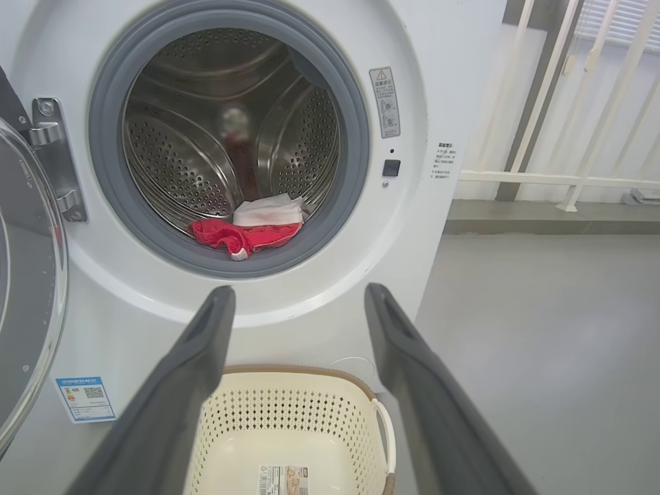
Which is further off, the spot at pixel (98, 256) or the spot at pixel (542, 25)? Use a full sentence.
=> Of the two, the spot at pixel (98, 256) and the spot at pixel (542, 25), the farther is the spot at pixel (542, 25).
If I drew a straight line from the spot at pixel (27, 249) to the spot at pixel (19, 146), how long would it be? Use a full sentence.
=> Measured in 3D, the distance from the spot at pixel (27, 249) to the spot at pixel (19, 146) is 8.7 centimetres.
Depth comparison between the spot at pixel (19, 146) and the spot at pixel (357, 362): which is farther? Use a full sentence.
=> Comparing the spot at pixel (19, 146) with the spot at pixel (357, 362), the object at greater depth is the spot at pixel (357, 362).
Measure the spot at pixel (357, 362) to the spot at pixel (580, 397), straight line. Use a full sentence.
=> The straight-line distance between the spot at pixel (357, 362) and the spot at pixel (580, 397) is 51.0 centimetres.
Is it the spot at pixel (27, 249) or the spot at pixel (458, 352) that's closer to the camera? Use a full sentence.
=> Comparing how far the spot at pixel (27, 249) and the spot at pixel (458, 352) are from the camera, the nearer is the spot at pixel (27, 249).
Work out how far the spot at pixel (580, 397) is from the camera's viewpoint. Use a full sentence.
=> The camera is separated from the spot at pixel (580, 397) by 73.1 centimetres.
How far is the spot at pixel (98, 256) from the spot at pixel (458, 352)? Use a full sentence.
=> The spot at pixel (98, 256) and the spot at pixel (458, 352) are 76.3 centimetres apart.
